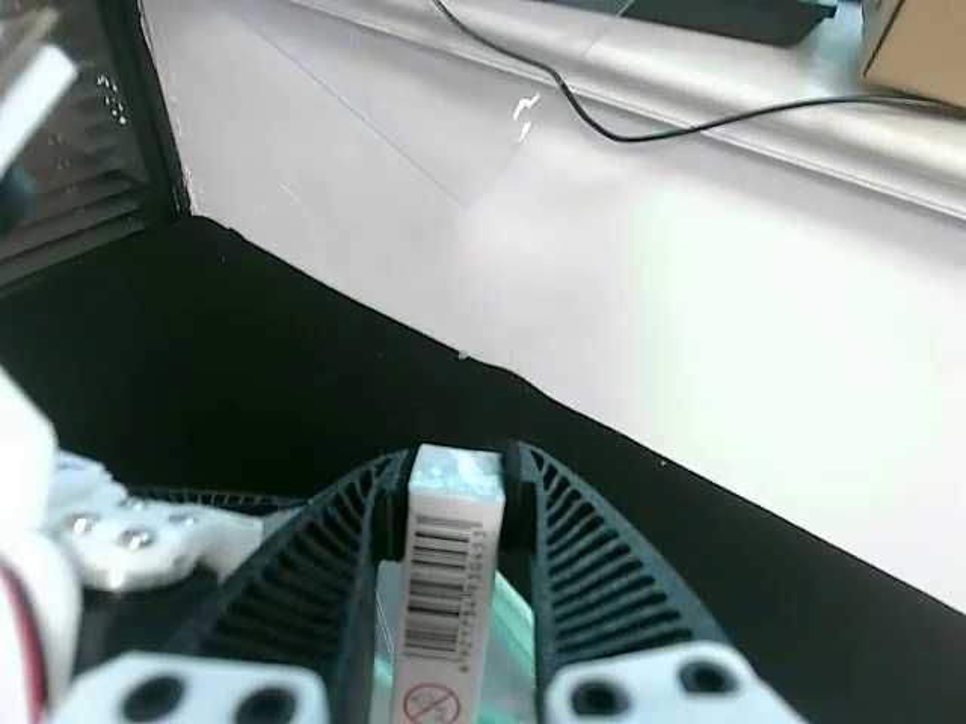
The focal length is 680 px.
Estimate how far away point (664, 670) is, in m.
0.078
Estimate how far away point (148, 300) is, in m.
0.561
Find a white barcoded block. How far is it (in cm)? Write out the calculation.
Location: (441, 579)
Edge pixels: (402, 583), (492, 592)
Apparent size = sqrt((492 - 402)**2 + (592 - 583)**2) = 90 px
True size ~ 1.6 cm
Distance = focal length * true size / apparent size = 680 * 1.6 / 90 = 12.1 cm
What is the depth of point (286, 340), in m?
0.545
